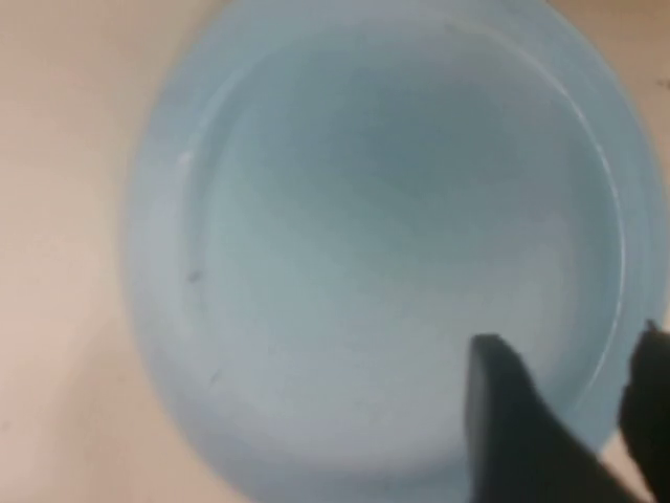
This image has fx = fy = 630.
**What's the depth to point (316, 253) in centimeters? Return JSON.**
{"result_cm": 23.7}

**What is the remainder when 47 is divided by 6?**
The remainder is 5

**farther from camera: point (151, 174) than the plate seen at (387, 241)? Return JSON.**
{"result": true}

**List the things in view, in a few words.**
Blue plate, tan surface, dark gripper fingers

**How much is the distance from the plate seen at (387, 241) to point (433, 127) in centimeters? Return JSON.**
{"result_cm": 4.2}

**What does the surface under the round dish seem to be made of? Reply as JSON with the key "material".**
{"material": "possibly wood or laminate, but too blurry to be sure"}

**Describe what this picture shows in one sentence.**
A blurry view from above shows a pale blue round plate on a tan surface, with dark gripper fingers at the lower right.

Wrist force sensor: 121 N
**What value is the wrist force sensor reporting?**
The wrist force sensor is reporting 121 N.

